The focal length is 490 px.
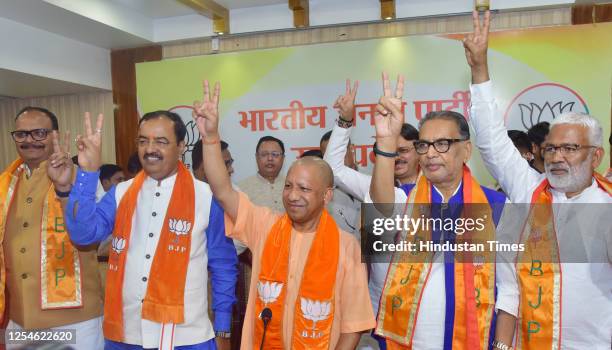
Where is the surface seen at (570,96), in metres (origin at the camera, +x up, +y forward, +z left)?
(0.78, 4.93, -2.64)

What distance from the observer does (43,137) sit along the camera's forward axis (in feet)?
8.24

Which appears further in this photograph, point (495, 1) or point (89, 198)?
point (495, 1)

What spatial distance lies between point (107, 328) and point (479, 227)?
172cm

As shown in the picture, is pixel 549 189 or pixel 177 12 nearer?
pixel 549 189

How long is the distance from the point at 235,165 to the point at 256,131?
477 millimetres

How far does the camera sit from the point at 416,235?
6.78ft

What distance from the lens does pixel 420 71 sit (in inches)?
209

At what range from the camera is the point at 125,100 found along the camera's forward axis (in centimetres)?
643

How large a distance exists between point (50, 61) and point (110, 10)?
930mm

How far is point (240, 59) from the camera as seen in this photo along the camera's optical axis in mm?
5879

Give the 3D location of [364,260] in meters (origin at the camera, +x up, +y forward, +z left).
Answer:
(-0.38, 2.21, -0.26)

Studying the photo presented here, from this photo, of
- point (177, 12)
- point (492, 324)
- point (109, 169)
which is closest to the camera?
point (492, 324)

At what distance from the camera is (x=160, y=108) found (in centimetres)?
622

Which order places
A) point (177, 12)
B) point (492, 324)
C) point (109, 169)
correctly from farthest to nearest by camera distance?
point (177, 12), point (109, 169), point (492, 324)

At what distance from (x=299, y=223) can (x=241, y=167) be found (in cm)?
378

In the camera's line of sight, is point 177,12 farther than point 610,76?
Yes

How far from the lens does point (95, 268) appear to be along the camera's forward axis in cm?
263

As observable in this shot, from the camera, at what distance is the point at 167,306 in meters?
2.22

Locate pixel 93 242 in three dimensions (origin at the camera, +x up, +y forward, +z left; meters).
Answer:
(-0.32, 2.34, 1.01)

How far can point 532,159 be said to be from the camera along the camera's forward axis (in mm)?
3871

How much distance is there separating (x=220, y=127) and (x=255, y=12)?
1.42 metres

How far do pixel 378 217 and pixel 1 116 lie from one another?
6673mm
